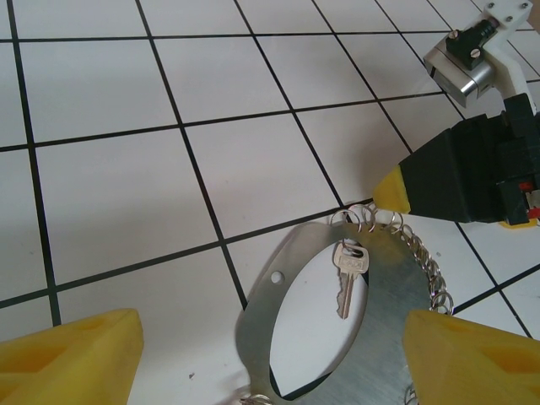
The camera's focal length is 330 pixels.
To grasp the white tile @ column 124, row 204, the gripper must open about 9.4cm.
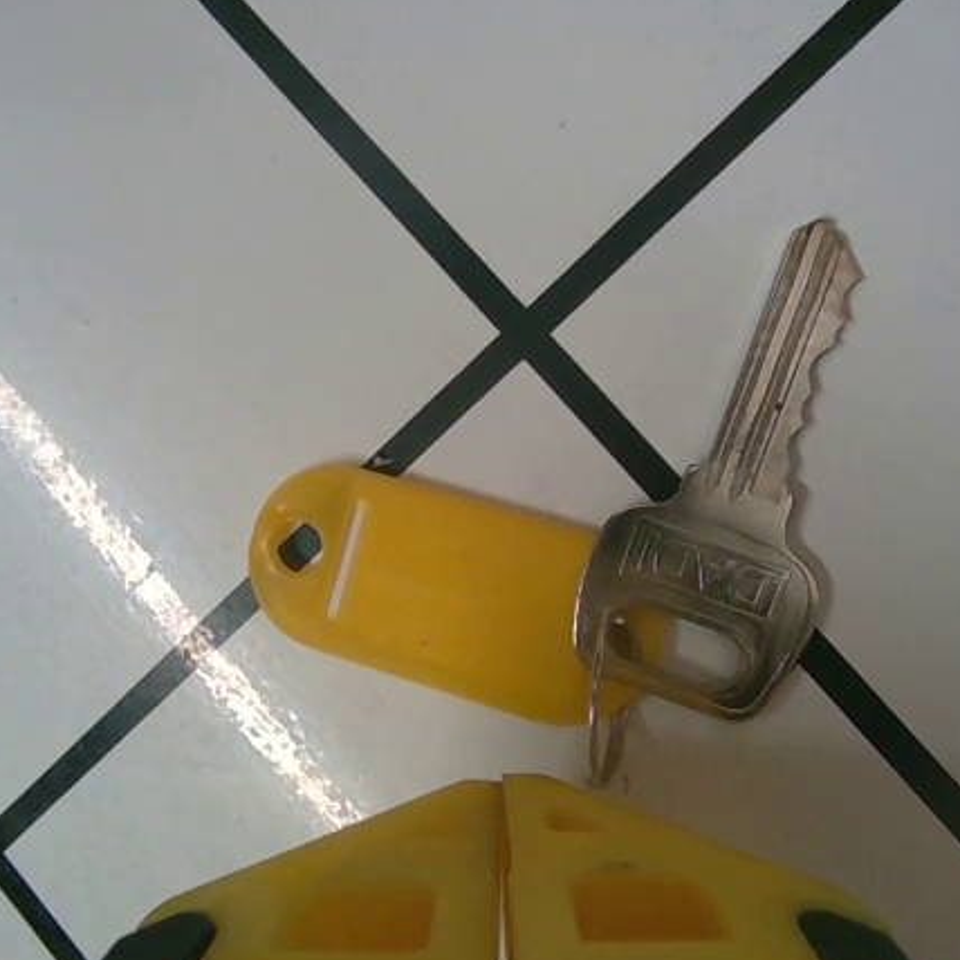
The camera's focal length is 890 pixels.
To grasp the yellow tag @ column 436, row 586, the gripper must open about 2.2cm.
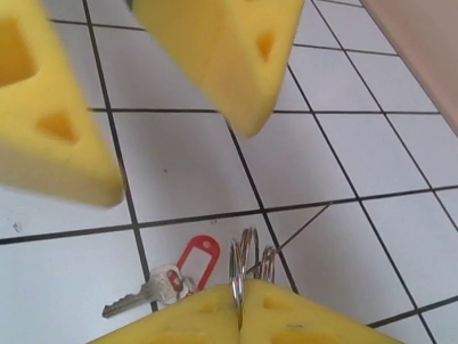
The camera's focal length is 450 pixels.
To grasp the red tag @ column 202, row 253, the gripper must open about 2.2cm.
